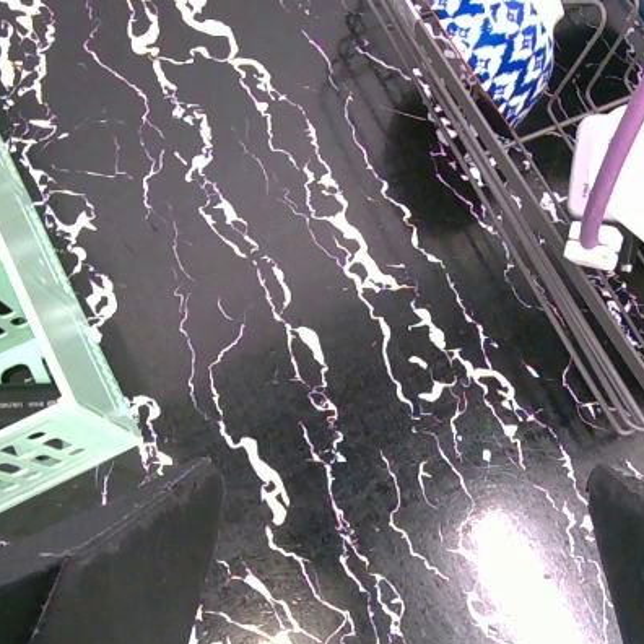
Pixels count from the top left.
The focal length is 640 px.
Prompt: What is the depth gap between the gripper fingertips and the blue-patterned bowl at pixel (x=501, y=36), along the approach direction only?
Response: roughly 27 cm

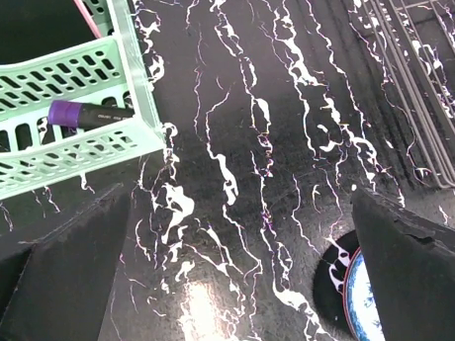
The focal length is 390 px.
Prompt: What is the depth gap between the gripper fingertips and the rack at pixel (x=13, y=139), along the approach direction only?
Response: roughly 18 cm

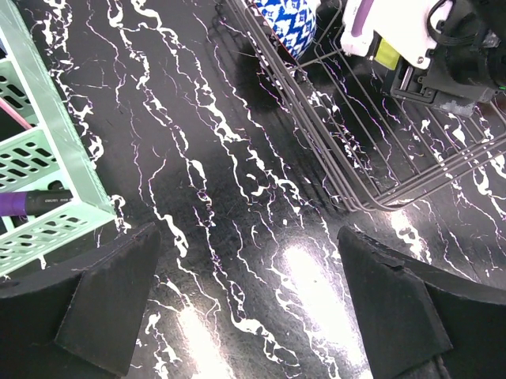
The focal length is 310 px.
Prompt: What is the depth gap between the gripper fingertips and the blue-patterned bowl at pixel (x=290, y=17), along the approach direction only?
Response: roughly 26 cm

